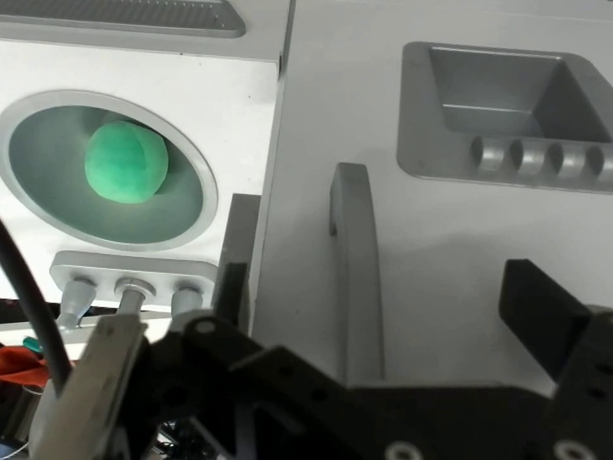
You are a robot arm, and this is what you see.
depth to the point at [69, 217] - 38.2cm
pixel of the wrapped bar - wrapped bar not found
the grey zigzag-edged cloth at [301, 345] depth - no grey zigzag-edged cloth visible
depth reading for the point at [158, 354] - 11.1cm
